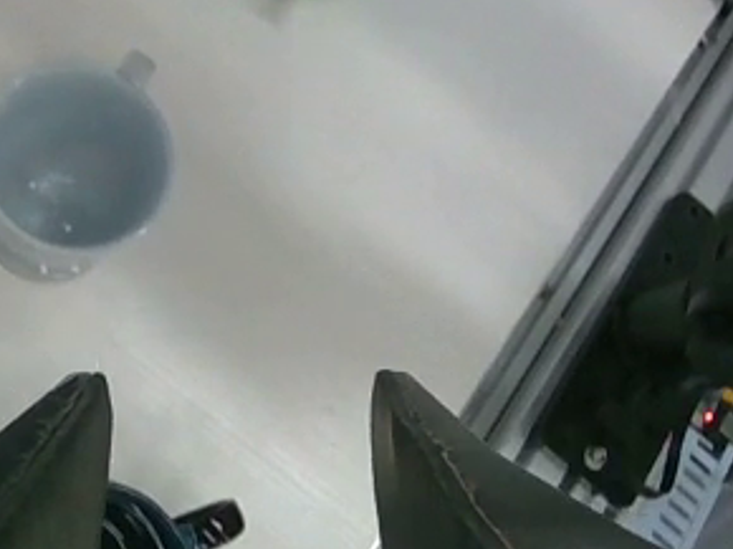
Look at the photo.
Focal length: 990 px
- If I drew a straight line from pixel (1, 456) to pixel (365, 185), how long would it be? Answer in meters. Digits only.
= 0.472
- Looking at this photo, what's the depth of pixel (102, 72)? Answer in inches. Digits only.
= 16.4
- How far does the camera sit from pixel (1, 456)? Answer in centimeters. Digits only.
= 10.3
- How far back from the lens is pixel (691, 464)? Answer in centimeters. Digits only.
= 61.3
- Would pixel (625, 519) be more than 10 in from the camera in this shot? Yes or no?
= Yes.
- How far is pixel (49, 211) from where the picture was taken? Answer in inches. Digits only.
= 18.5
